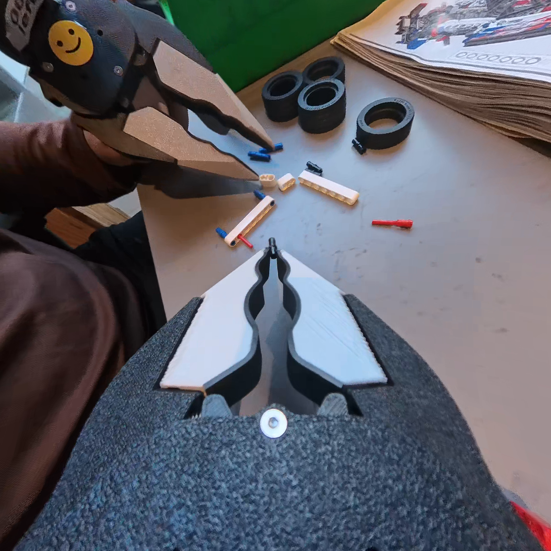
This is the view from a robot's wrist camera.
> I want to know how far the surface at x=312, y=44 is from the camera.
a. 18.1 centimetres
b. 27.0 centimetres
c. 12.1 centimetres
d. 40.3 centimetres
b
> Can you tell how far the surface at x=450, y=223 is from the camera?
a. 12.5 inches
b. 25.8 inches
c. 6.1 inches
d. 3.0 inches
c
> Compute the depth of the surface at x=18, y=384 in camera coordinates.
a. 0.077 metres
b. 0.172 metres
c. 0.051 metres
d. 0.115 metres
b
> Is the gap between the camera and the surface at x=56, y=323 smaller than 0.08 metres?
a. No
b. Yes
a
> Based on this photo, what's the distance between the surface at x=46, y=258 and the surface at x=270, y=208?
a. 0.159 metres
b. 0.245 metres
b
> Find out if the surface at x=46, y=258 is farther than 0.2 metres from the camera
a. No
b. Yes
b
